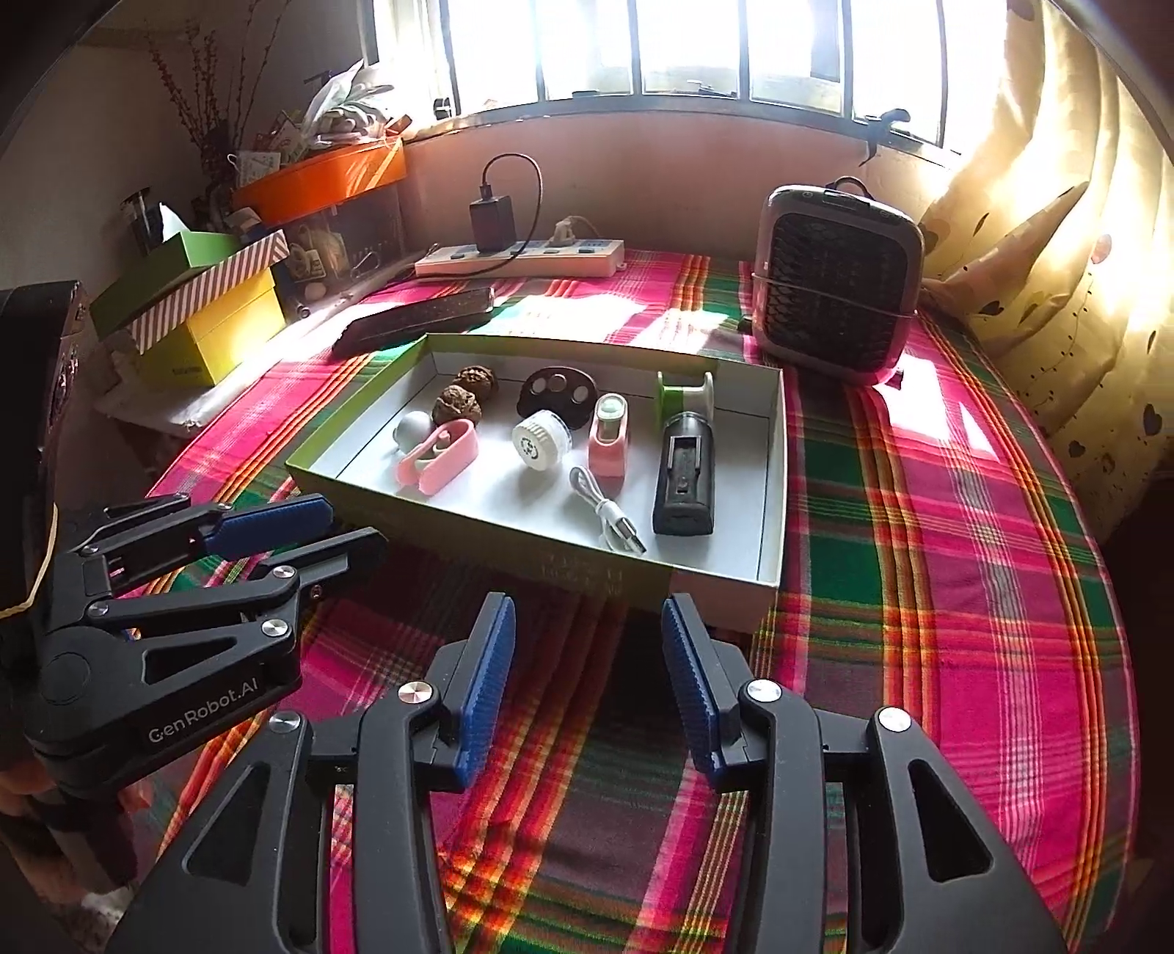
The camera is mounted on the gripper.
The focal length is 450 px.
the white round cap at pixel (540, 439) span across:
3 cm
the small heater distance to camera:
23 cm
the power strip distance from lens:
43 cm
